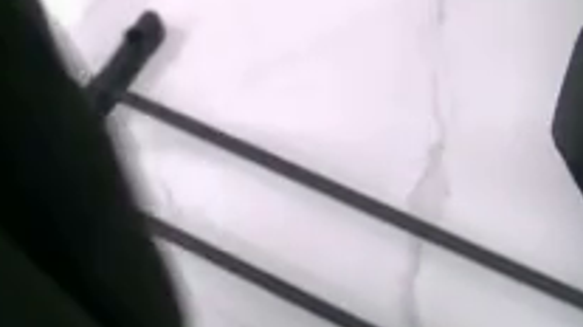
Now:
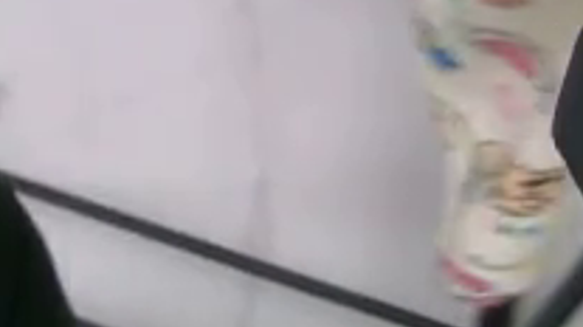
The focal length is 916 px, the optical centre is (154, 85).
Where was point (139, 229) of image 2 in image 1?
[307, 181]
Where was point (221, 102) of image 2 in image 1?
[400, 62]
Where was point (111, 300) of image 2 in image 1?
[272, 246]
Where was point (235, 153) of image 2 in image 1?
[410, 115]
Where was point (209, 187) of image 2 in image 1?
[382, 146]
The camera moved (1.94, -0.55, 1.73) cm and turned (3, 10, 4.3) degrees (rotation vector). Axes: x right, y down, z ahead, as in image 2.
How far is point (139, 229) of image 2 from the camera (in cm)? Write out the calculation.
Same point in image 1: (307, 181)
Lens distortion: small
Without the rotation = (307, 181) rotated by (-3, -10, -4.3) degrees = (155, 222)
Parallax in x = 155 − 139 = 16 px
Pixels from centre = 155 − 154 = 1 px
Depth = (focal length × move right − pixels from centre × move ahead) / parallax = (916 × 1.94 − 1 × 1.73) / 16 = (1777.04 − 1.73) / 16 = 1775.31 / 16 = 111.0 cm
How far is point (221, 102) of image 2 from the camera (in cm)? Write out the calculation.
Same point in image 1: (400, 62)
Lens distortion: small
Without the rotation = (400, 62) rotated by (-3, -10, -4.3) degrees = (234, 98)
Parallax in x = 234 − 221 = 13 px
Pixels from centre = 234 − 154 = 80 px
Depth = (focal length × move right − pixels from centre × move ahead) / parallax = (916 × 1.94 − 80 × 1.73) / 13 = (1777.04 − 138.4) / 13 = 1638.64 / 13 = 126.0 cm
